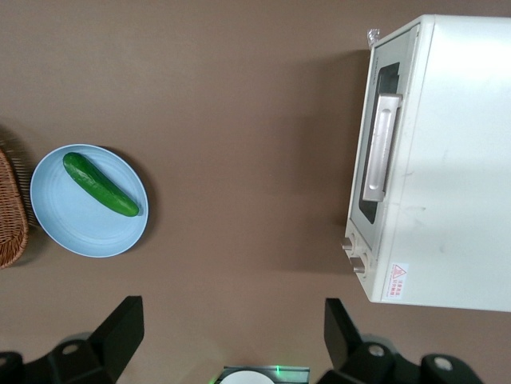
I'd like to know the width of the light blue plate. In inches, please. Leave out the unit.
8.9

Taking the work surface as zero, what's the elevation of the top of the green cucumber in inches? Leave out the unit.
1.6

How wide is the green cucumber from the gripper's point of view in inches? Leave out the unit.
1.7

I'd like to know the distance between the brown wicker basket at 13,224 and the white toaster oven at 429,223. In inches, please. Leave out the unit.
28.9

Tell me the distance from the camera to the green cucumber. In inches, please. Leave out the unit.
21.7

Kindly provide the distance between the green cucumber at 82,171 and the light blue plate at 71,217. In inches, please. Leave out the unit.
4.7

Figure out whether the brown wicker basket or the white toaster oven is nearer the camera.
white toaster oven

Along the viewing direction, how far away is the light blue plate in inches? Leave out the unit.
24.0

